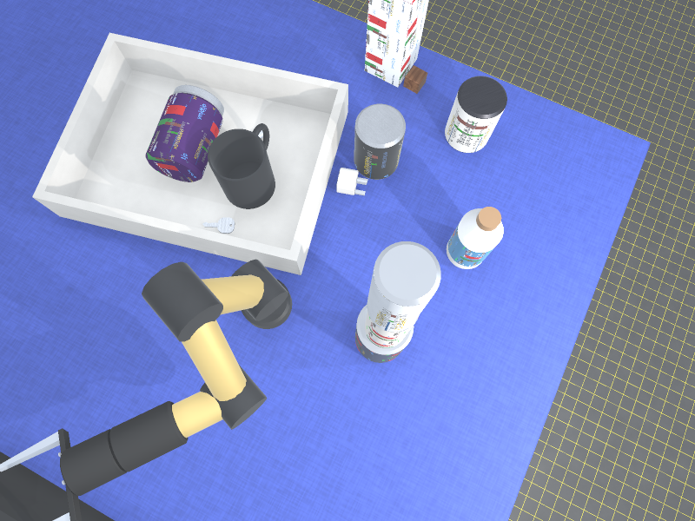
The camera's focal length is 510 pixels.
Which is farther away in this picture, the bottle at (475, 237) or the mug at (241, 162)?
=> mug
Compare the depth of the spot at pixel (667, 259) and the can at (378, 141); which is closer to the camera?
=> can at (378, 141)
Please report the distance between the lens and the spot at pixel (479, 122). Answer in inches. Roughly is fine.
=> 30
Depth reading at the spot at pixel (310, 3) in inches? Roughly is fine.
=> 37
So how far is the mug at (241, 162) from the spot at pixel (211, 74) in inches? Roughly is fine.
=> 6
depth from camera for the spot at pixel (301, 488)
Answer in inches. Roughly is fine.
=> 27
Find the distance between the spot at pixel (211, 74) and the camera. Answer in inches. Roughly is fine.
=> 33
